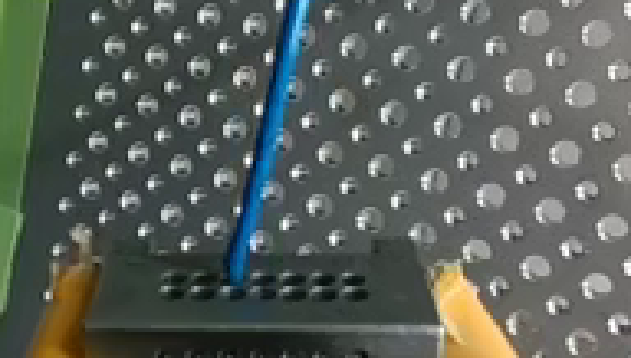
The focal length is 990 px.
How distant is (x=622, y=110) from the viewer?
0.33 metres

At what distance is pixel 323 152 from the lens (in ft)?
1.20

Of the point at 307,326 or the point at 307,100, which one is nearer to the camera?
the point at 307,326

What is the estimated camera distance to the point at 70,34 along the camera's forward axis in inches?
15.74

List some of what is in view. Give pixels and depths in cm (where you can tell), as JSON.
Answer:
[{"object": "metal connector block", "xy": [264, 316], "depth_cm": 12.0}, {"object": "thin cable", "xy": [294, 18]}]

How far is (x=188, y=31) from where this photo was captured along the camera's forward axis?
14.95 inches

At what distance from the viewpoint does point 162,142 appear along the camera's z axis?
389 millimetres

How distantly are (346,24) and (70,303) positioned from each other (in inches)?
9.44

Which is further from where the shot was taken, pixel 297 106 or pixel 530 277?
pixel 297 106

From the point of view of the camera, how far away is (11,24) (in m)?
0.41

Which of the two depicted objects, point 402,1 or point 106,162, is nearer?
point 402,1

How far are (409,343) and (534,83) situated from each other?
0.23 metres

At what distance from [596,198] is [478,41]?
0.214ft

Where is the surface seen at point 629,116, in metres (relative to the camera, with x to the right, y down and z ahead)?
(0.100, -0.020, 0.326)

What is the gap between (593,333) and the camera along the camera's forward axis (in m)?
0.34

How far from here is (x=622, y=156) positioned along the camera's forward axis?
12.91 inches

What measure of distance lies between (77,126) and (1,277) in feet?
0.26

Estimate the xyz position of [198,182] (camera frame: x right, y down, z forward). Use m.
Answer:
(-0.046, 0.001, 0.384)
